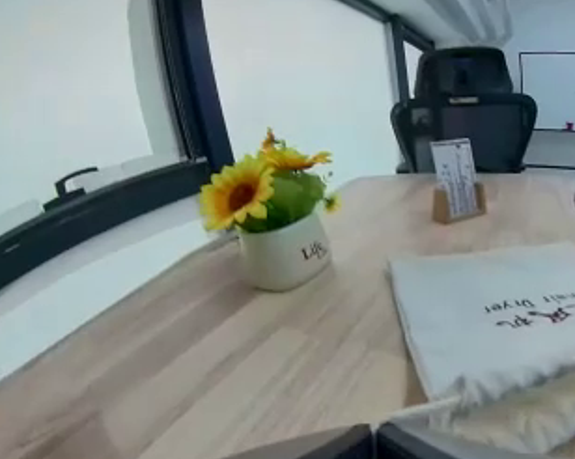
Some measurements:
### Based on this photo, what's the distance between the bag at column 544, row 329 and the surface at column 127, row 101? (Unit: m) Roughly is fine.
approx 1.05 meters

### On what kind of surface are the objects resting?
The objects are resting on a light wood-grain tabletop.

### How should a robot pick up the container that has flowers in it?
It should grasp the white pot gently by its sides and keep it upright, avoiding the petals and leaves.

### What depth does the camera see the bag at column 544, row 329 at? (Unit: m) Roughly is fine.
Looks like 0.15 meters.

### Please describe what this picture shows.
The picture shows a wooden table beside large windows, holding a white pot of yellow sunflowers, a white cloth bag with printed lettering, and a small stand with a card in it, with a dark office chair behind.

